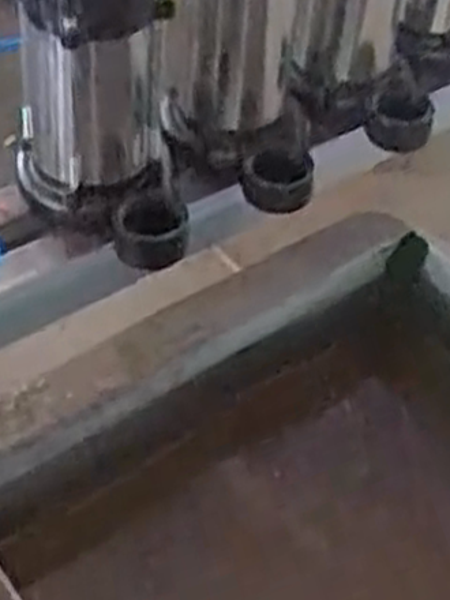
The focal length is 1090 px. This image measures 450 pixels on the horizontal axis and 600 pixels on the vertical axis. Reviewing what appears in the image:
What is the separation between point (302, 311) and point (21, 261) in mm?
219

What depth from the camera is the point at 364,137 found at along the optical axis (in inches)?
37.50

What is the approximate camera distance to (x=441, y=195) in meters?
2.210

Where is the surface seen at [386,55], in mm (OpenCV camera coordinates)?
(146, -220, 971)

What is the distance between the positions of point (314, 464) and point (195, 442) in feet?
0.300

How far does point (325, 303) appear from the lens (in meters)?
0.864

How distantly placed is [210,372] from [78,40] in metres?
0.270

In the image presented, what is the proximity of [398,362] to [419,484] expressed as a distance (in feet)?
0.298

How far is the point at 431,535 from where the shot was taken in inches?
32.50

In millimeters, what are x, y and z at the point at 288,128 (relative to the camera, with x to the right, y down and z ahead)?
(53, -142, 897)

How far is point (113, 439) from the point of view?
82.4 centimetres

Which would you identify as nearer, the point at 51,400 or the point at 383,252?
the point at 51,400

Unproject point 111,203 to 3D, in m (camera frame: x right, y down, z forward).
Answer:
(-0.088, -0.074, 0.841)

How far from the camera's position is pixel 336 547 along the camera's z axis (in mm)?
826

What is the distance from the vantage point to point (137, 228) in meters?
0.814

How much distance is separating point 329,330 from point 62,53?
301 millimetres

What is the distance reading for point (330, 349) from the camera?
863mm

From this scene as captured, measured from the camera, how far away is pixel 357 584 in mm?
814

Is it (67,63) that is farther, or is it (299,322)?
(299,322)

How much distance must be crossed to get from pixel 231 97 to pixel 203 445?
28.4 centimetres
